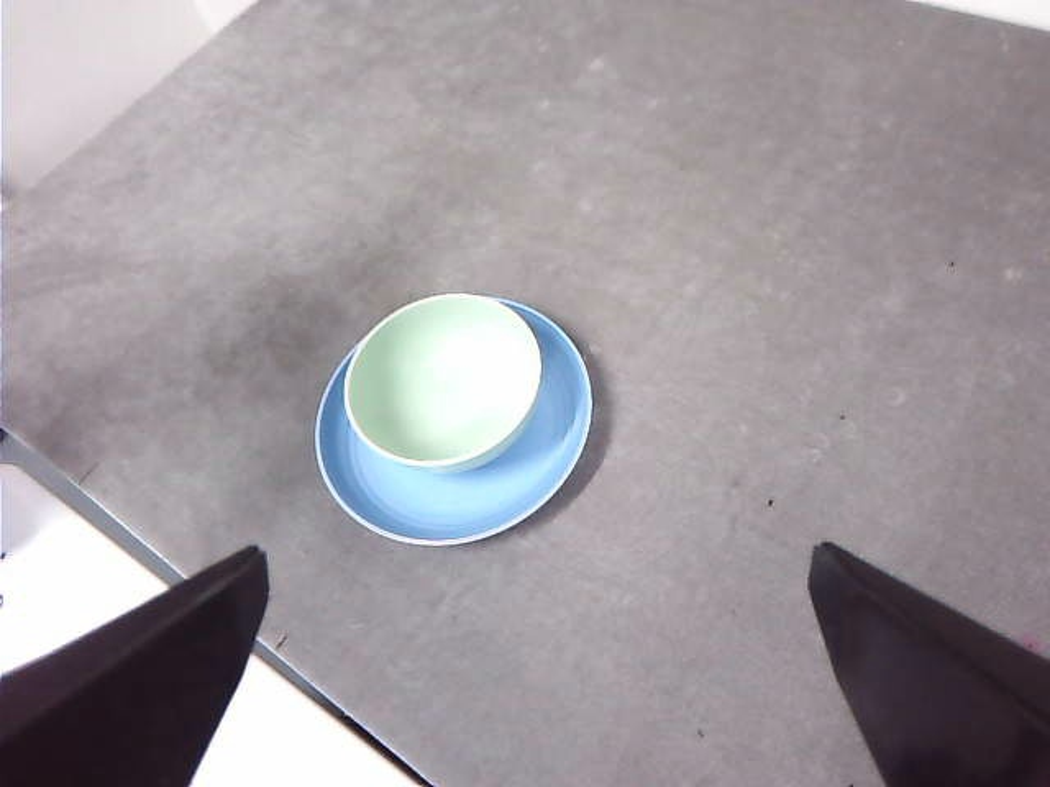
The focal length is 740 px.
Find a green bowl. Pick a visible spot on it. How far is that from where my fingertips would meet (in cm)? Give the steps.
Where the fingertips would meet: pixel (544, 569), depth ≈ 12.3 cm
Green bowl: pixel (443, 377), depth ≈ 54.2 cm
Forward = object depth − fingertip depth = 54.2 − 12.3 = 41.9 cm
Right of the fingertips ≈ -7.0 cm
Down from the fingertips ≈ -4.0 cm
Straight-line distance = √(forward² + right² + down²) = √(41.9² + (-7.0)² + (-4.0)²) = 42.7 cm
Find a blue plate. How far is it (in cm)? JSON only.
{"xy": [410, 504], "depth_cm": 50.9}
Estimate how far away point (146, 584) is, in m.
0.518
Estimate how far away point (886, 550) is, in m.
0.456
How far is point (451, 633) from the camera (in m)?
0.468
